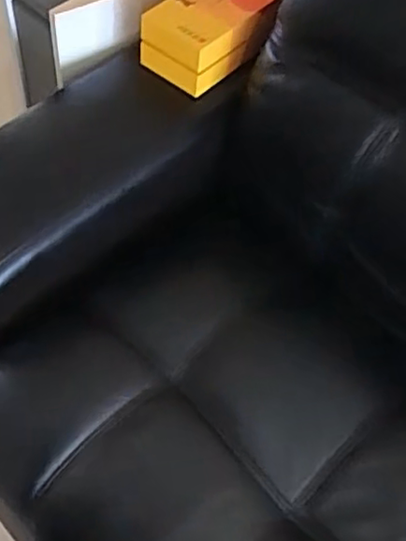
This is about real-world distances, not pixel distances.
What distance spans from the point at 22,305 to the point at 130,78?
0.452 meters

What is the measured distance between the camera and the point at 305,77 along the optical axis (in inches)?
38.55

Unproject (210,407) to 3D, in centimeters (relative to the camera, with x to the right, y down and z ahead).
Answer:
(0.6, 20.5, 93.0)

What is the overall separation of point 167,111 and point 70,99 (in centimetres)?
18.2

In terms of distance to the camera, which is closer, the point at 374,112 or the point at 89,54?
the point at 374,112

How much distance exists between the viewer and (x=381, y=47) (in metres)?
0.928

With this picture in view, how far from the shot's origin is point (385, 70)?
93.3 cm

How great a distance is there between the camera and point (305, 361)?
0.923 m

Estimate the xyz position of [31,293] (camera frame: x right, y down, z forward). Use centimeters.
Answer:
(-29.5, 3.9, 102.7)

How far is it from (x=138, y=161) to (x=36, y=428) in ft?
1.550

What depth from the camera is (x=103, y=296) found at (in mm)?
1033

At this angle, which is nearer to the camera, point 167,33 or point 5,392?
point 5,392

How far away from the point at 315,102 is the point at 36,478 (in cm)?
71.1

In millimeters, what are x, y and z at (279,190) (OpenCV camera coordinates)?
(117, -129, 1022)

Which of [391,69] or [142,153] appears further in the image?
[142,153]

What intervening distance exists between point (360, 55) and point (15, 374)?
713 mm

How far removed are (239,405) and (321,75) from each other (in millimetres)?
512

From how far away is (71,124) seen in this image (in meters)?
1.084

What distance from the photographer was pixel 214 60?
1.048 meters

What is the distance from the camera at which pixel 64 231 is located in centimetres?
96.5

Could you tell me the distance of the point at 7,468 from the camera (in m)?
0.936
